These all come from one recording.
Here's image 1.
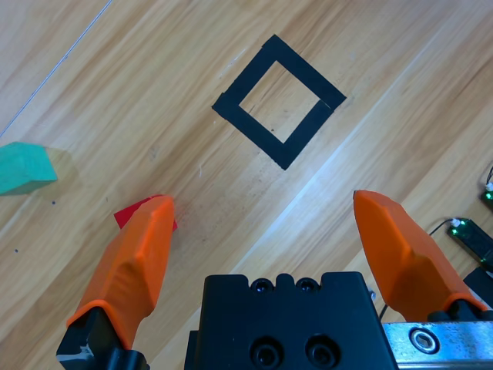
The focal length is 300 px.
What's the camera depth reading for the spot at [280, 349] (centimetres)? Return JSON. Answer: {"value_cm": 6.3}
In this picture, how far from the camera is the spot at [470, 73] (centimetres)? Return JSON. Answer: {"value_cm": 32.1}
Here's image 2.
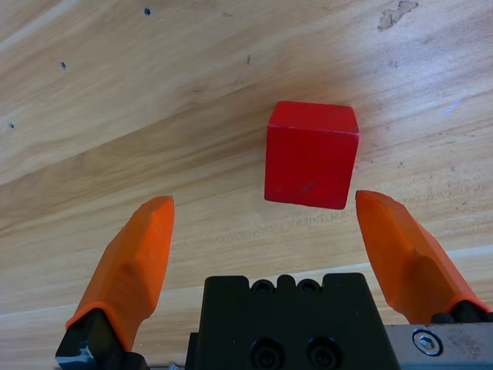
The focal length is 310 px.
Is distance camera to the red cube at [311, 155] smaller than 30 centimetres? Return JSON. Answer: {"value": true}
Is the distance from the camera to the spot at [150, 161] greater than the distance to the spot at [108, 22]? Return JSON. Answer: {"value": true}
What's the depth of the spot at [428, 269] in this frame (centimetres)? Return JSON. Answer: {"value_cm": 9.0}
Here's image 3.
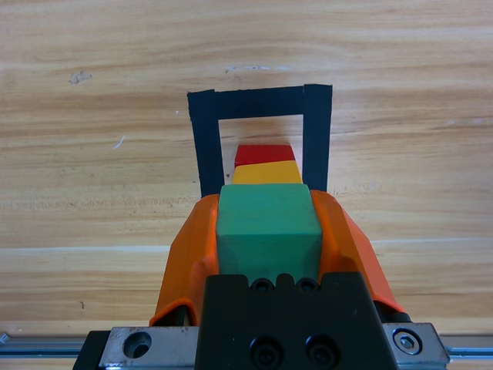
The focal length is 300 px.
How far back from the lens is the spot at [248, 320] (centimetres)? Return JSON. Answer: {"value_cm": 6.8}
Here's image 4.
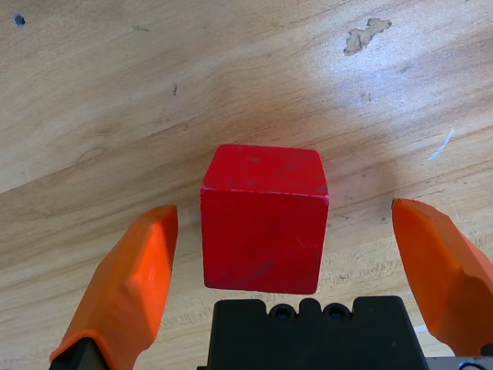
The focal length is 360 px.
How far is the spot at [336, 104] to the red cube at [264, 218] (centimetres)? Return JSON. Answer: {"value_cm": 5.6}
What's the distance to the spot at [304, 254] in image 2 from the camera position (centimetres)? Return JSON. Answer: {"value_cm": 22.0}
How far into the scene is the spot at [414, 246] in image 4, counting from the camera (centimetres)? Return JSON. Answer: {"value_cm": 11.9}
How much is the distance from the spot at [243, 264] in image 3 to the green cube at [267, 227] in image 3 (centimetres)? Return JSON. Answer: {"value_cm": 1.8}
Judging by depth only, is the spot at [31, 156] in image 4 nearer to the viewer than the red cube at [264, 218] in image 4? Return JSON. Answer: {"value": false}
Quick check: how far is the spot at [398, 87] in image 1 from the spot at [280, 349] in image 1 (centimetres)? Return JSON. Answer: {"value_cm": 33.2}
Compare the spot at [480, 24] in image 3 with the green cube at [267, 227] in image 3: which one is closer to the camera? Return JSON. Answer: {"value": "green cube at [267, 227] in image 3"}
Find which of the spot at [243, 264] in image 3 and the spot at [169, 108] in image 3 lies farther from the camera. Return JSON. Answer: {"value": "spot at [169, 108] in image 3"}
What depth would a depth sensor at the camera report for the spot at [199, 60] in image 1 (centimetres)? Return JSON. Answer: {"value_cm": 32.0}
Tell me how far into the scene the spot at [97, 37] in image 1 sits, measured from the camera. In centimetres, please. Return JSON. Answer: {"value_cm": 31.9}
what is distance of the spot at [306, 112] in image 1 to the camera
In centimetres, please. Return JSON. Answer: {"value_cm": 32.2}
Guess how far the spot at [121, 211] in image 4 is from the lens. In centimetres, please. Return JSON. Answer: {"value_cm": 16.5}
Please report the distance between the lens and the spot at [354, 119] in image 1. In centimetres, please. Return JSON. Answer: {"value_cm": 32.2}
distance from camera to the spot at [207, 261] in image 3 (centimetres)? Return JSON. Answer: {"value_cm": 9.9}
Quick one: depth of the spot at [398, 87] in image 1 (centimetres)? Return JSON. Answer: {"value_cm": 32.1}
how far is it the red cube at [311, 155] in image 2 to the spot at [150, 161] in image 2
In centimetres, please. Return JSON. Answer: {"value_cm": 11.7}
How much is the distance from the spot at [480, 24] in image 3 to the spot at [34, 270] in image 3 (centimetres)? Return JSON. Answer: {"value_cm": 41.2}
